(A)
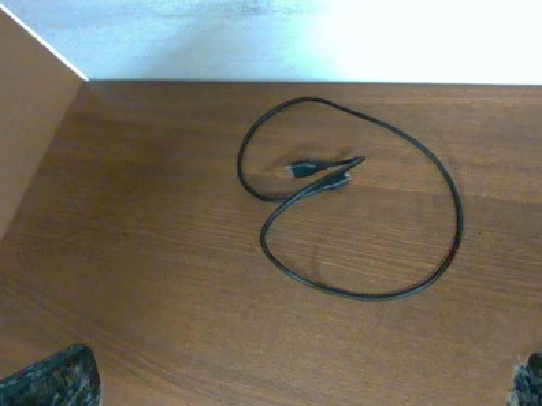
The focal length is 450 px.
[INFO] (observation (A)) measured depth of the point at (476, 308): 40.8 cm
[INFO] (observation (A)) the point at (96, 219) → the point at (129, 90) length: 23.0 cm
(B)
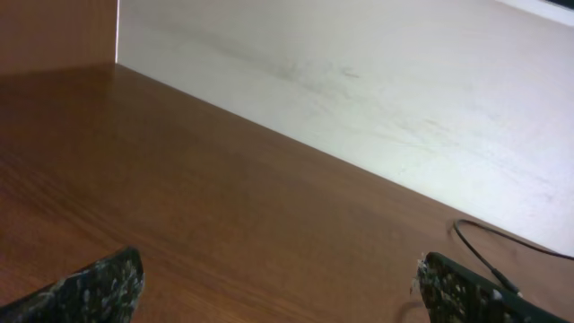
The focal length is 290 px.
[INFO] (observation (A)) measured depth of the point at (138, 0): 58.6 cm
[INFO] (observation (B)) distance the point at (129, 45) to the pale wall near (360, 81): 52.6 cm
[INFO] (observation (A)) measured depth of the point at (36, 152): 75.7 cm
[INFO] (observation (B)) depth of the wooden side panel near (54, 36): 52.4 cm
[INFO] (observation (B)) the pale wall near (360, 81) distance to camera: 56.8 cm
